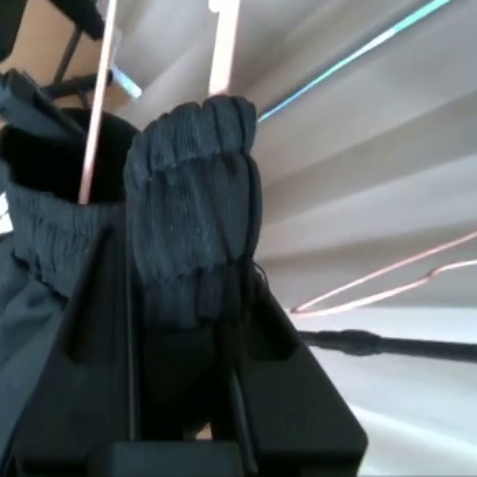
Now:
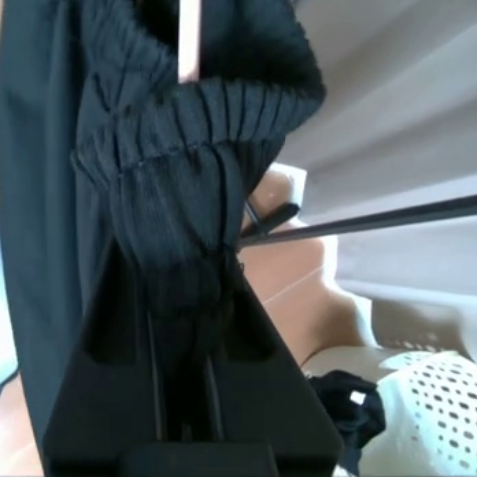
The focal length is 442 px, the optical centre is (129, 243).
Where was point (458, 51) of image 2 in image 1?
[319, 216]
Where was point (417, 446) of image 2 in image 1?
out of view
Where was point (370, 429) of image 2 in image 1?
out of view
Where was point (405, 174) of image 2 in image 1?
[282, 292]
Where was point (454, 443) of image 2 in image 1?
out of view
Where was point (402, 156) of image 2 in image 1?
[282, 277]
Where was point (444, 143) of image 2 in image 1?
[310, 275]
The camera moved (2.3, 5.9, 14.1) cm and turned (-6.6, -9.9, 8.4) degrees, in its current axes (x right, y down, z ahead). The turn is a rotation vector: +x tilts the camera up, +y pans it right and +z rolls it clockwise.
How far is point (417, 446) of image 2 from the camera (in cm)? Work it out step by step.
Match in image 1: out of view, so can't triangulate
Depth by eye ≈ 113.0 cm
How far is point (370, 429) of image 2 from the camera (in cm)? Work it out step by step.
Match in image 1: out of view, so can't triangulate
Depth by eye ≈ 85.5 cm
